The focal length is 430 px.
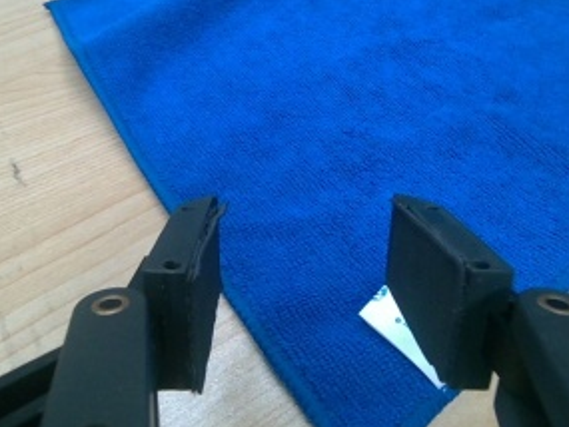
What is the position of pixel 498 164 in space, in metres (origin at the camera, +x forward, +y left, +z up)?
(0.189, -0.091, 0.021)

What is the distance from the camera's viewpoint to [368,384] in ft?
0.457

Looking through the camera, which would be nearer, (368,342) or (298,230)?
(368,342)

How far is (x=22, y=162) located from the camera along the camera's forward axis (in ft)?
0.610

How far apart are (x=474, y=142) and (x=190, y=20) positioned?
166 mm

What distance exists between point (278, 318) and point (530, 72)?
0.179 m

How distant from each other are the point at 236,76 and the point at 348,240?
10.7 cm

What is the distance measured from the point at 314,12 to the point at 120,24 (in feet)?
0.364

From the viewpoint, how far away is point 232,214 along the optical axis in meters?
0.174

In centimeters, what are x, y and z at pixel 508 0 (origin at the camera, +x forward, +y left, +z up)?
(26.0, -13.2, 12.6)

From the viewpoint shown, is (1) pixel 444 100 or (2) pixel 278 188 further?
(1) pixel 444 100

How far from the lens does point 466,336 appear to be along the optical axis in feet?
0.248

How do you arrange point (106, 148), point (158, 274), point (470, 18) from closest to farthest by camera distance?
point (158, 274) → point (106, 148) → point (470, 18)

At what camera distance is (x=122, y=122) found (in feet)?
0.654

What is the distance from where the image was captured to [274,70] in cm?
22.2

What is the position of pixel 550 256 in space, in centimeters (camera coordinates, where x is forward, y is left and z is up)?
(16.5, -9.8, -1.6)

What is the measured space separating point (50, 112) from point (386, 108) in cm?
16.2

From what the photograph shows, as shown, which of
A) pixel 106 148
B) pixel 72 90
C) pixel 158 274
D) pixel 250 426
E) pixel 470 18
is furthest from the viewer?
pixel 470 18

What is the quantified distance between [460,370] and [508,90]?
179mm

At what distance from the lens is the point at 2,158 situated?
7.37 inches

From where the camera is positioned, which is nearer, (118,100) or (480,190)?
(480,190)

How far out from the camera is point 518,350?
0.066 m

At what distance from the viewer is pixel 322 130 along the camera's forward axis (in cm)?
19.9
